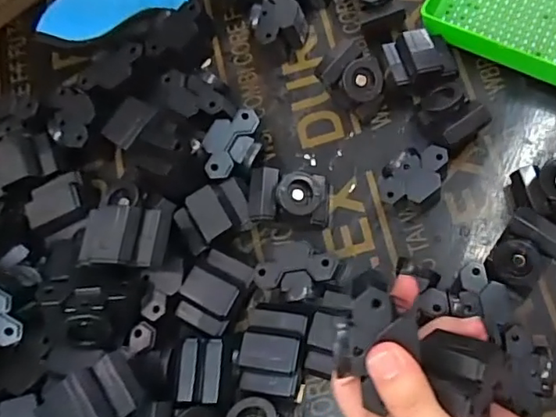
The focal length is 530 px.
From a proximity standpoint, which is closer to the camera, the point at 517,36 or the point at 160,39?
the point at 517,36

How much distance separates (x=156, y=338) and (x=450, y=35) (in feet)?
1.017

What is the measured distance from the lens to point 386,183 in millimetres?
373

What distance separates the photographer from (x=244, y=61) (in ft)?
1.539

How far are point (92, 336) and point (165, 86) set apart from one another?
18.8 centimetres

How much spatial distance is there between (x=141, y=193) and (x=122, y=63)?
0.115 m

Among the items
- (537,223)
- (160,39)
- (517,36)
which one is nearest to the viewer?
(537,223)

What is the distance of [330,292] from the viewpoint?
377 millimetres

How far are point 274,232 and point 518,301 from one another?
0.191m

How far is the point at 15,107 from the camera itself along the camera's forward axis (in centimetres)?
47.7

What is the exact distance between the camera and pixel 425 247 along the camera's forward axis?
39.1cm

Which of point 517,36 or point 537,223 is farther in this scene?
point 517,36

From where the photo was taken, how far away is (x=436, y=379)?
0.255m

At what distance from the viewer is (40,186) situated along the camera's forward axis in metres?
0.454

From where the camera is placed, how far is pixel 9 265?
436 millimetres

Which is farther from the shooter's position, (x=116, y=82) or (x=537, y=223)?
(x=116, y=82)

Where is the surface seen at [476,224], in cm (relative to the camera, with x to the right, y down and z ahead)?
(15.2, 1.2, 38.4)

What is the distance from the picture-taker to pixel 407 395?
22.9 centimetres

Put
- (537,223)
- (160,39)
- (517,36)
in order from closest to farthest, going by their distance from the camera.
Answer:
1. (537,223)
2. (517,36)
3. (160,39)

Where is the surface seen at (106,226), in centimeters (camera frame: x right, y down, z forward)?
(-11.1, 1.0, 40.5)

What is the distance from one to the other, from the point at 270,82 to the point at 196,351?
0.720 ft

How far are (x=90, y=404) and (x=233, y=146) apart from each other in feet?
0.612

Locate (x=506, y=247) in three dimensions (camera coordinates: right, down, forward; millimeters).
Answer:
(155, 26, 338)
